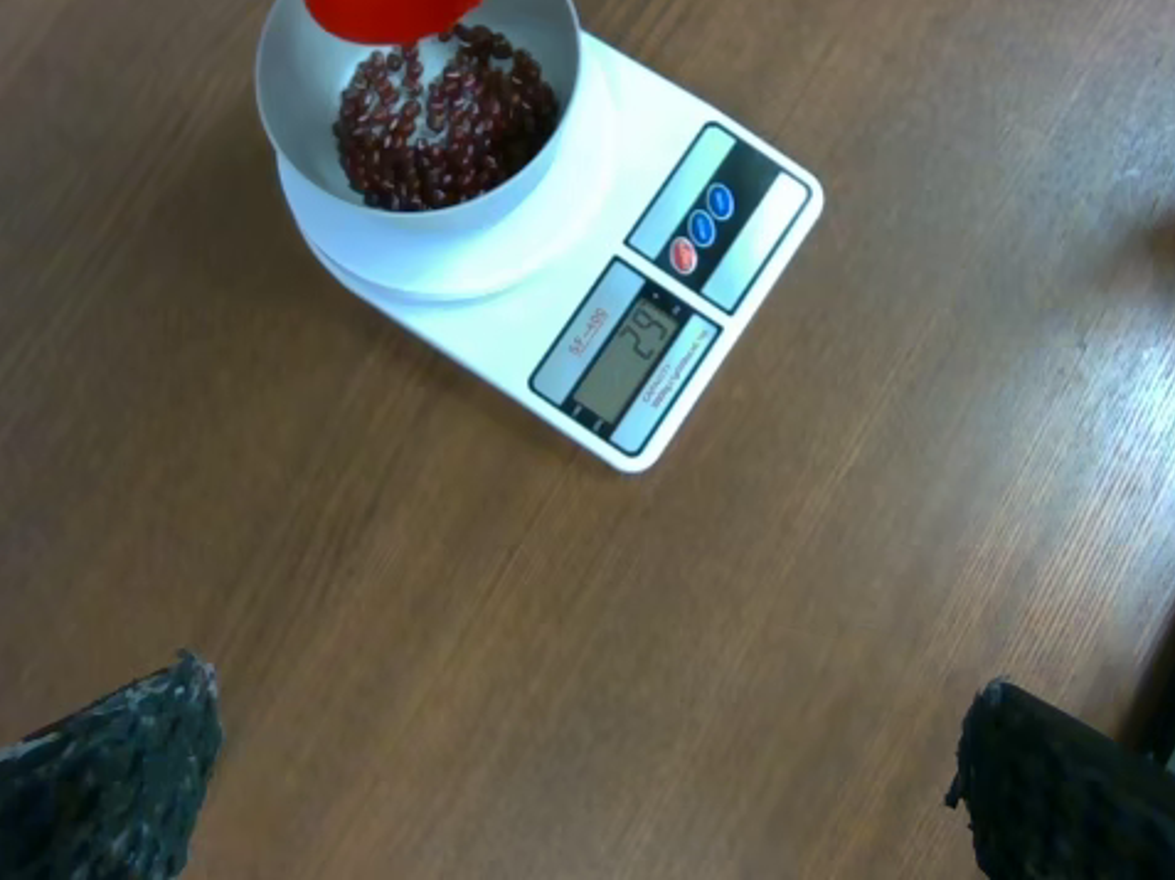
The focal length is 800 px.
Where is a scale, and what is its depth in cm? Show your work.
Pixel: (592, 299)
Endpoints: (441, 352), (634, 63)
Size in the image = √((634 − 441)² + (352 − 63)²) = 348 px
Physical size ≈ 15.3 cm
Depth = focal length × physical size ÷ size in the image = 800 × 15.3 ÷ 348 = 35.2 cm
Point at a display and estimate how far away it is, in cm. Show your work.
Pixel: (646, 329)
Endpoints: (594, 411), (659, 312)
Size in the image = √((659 − 594)² + (411 − 312)²) = 118 px
Physical size ≈ 5.0 cm
Depth = focal length × physical size ÷ size in the image = 800 × 5.0 ÷ 118 = 33.9 cm
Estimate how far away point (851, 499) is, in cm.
33.9
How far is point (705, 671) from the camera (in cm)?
33.1
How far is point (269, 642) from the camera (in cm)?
34.2
